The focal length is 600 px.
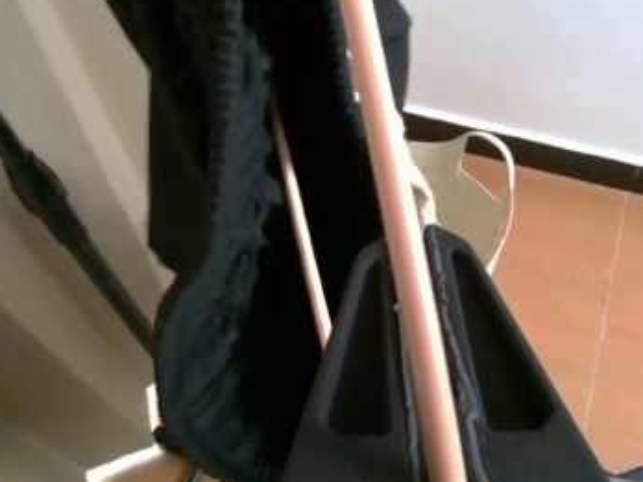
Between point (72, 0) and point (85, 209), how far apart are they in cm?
27.1

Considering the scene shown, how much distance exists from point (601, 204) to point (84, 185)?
3.832ft

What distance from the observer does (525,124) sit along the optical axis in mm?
1459

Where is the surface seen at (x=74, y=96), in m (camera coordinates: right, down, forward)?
(-0.306, -0.181, 0.795)

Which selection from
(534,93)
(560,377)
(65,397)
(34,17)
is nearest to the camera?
(34,17)

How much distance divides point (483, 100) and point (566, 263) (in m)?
0.446

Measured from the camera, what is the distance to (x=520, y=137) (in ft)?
4.884

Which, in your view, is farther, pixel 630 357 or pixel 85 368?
pixel 630 357

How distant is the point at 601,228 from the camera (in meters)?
1.389

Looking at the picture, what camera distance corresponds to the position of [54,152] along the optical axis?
31.50 inches

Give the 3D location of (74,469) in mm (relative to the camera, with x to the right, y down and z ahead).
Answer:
(-432, 406, 1080)

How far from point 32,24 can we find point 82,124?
13.6cm

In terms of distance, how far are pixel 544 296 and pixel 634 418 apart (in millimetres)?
316

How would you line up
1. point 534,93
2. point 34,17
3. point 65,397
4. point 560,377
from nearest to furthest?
point 34,17
point 65,397
point 560,377
point 534,93

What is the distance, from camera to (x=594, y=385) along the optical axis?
3.782 feet

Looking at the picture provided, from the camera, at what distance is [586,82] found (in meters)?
1.310

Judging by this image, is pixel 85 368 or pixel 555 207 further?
pixel 555 207

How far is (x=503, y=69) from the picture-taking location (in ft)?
4.522

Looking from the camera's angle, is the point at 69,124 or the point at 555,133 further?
the point at 555,133

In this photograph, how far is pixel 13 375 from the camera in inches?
33.79

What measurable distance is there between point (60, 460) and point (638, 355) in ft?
3.660

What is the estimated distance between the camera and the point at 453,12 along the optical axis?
1.335m

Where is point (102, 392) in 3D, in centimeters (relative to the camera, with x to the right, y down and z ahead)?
(-34.8, 24.5, 99.0)
